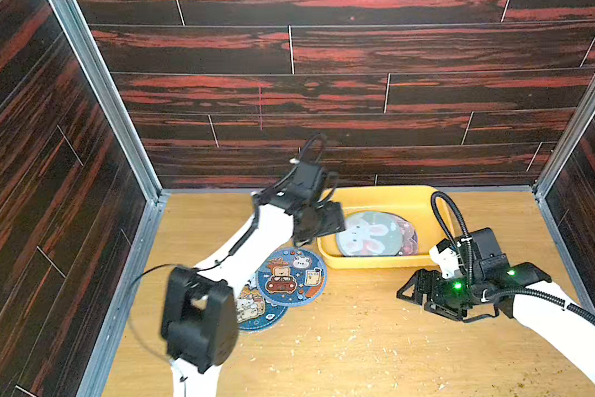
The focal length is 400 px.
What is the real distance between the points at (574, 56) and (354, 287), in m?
0.741
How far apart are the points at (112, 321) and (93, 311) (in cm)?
6.4
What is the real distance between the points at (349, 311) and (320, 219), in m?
0.280
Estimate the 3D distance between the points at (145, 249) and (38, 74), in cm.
48.4
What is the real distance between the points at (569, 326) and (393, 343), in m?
0.465
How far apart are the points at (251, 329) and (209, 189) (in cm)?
51.3
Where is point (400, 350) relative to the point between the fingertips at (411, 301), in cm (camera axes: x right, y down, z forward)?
-1.0, 12.1, 6.6
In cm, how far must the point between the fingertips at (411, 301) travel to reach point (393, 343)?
14.2
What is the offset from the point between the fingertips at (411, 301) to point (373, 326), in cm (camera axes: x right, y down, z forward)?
-6.7, 7.7, 10.8
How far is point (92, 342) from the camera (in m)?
0.953
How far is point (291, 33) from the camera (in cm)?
87.2
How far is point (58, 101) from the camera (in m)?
0.838
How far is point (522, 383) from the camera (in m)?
0.862
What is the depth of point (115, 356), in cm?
90.5
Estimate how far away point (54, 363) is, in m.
0.813
